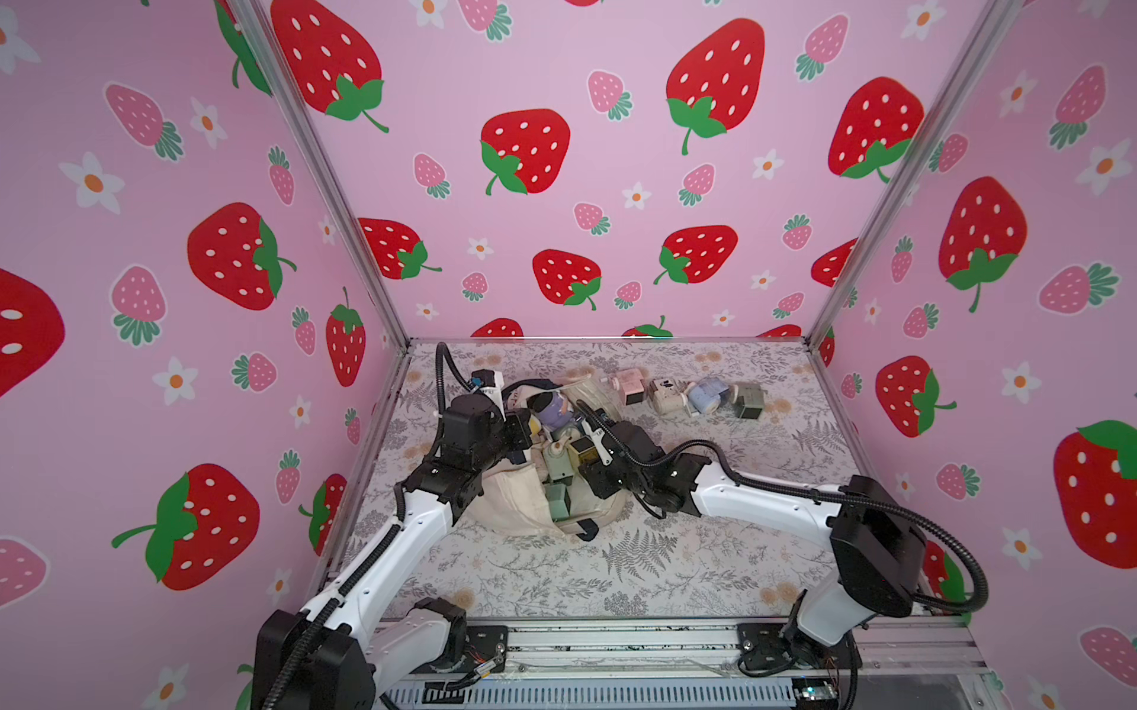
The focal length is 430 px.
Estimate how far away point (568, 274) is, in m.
1.110
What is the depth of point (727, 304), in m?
1.197
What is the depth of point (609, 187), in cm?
94.2
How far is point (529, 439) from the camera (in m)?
0.716
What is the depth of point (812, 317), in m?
1.225
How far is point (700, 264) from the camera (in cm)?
108.8
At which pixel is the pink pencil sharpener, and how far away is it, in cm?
(630, 380), 107.6 cm
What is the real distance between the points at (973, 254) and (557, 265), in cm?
82.4
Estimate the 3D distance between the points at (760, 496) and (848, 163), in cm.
77.2
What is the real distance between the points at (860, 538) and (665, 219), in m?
0.785
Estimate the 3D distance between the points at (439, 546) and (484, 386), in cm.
38.8
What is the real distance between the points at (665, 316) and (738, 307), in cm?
19.8
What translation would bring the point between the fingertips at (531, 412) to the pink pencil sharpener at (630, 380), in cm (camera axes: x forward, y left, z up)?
26.0, -21.5, 6.3
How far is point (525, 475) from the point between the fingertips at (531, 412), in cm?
12.4
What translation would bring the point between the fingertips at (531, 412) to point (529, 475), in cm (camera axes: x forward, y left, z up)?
-7.0, -0.5, -10.3
